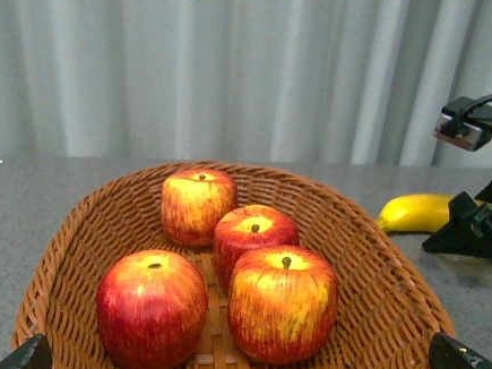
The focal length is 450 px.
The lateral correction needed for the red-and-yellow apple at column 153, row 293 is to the left.
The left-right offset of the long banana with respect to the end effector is 23.6 centimeters right.
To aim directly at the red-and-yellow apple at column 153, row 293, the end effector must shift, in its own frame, down.
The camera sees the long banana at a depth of 47.7 centimeters.
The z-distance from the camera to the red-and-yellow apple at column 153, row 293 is 25.6 centimeters.
